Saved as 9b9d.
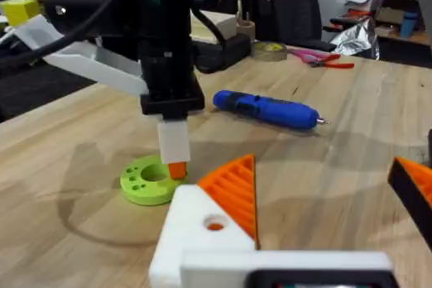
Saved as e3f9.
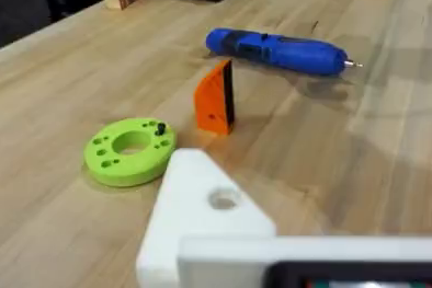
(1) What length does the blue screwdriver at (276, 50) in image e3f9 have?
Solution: approximately 8.7 inches
